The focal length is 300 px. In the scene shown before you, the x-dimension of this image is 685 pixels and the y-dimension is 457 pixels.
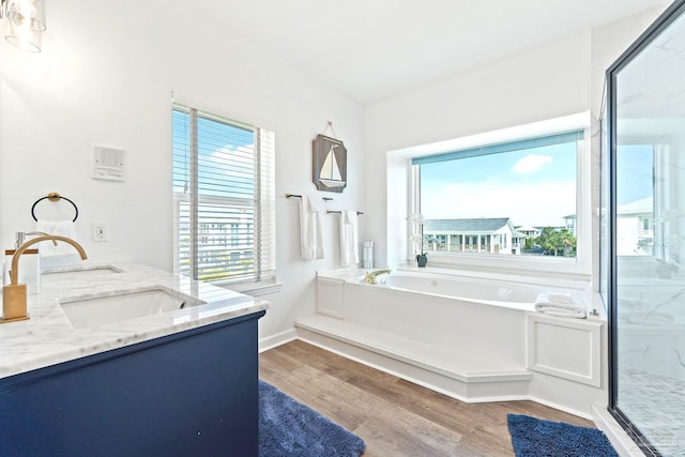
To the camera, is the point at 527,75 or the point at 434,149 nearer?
the point at 527,75

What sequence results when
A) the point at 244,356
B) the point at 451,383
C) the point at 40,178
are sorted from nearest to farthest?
1. the point at 244,356
2. the point at 40,178
3. the point at 451,383

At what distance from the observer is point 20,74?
152 cm

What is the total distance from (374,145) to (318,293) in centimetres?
186

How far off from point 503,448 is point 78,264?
2401mm

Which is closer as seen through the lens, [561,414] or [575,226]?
[561,414]

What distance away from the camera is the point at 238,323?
2.90 ft

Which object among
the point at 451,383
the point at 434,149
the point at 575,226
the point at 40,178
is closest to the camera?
the point at 40,178

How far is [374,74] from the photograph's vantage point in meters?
2.99

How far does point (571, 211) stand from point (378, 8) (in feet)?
7.84

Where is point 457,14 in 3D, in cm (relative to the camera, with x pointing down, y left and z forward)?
(-151, -81, 215)

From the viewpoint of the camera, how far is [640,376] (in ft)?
4.98

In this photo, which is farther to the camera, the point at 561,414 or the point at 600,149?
the point at 600,149

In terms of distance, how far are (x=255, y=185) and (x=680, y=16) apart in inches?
102

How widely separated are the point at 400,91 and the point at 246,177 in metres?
1.95

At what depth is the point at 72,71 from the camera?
65.6 inches

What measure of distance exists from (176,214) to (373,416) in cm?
182

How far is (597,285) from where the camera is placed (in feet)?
7.60

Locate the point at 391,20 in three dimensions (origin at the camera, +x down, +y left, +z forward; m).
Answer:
(-1.52, -0.36, 2.23)

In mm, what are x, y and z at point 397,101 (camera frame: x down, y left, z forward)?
(-1431, -619, 3420)

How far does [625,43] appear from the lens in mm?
2188

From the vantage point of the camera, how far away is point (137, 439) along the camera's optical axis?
0.70m

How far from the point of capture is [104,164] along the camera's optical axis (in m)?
1.76
